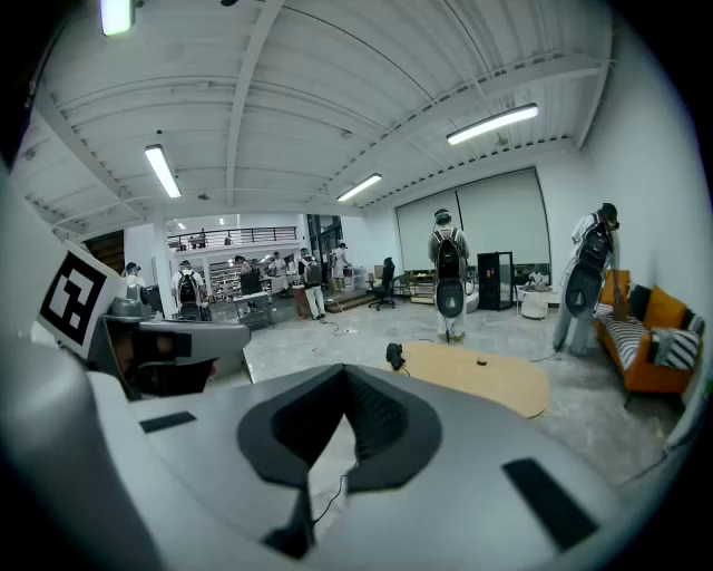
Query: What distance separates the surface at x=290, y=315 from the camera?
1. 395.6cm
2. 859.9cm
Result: 1
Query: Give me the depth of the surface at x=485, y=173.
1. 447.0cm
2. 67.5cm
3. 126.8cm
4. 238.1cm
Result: 4
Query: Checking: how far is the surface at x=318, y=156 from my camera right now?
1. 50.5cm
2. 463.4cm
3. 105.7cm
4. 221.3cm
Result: 4
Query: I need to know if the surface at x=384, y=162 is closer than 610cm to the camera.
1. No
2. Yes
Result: 2
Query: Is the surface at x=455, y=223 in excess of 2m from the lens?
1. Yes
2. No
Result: 1
